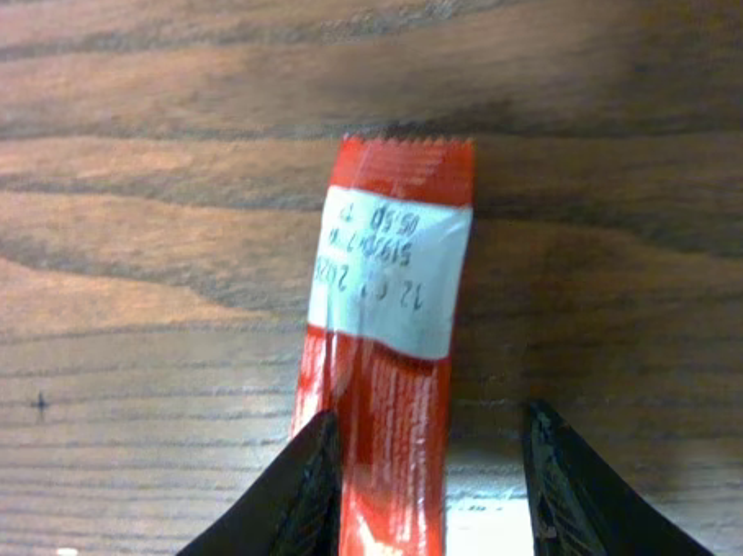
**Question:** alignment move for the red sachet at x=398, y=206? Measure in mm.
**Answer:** Left: 3 mm / up: 43 mm

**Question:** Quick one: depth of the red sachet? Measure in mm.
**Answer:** About 86 mm

